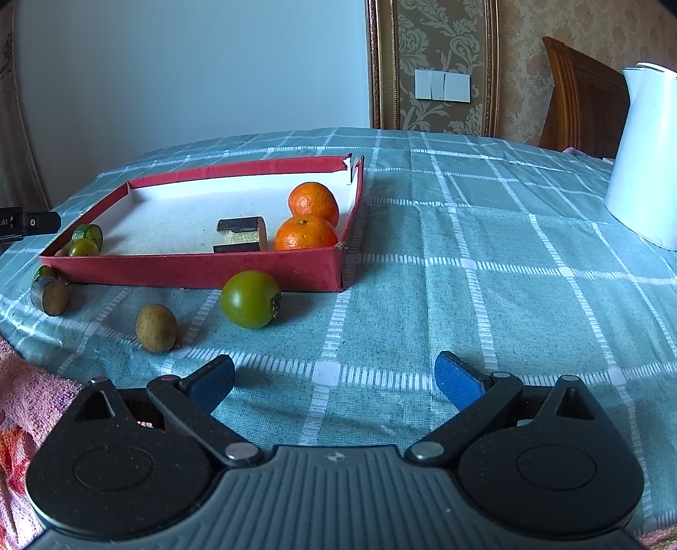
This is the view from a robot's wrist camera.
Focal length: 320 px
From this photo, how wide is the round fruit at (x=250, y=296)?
roughly 3.4 cm
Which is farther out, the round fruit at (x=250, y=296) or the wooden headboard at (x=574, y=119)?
The wooden headboard is more distant.
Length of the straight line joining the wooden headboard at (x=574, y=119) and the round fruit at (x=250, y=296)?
Looks like 112.8 cm.
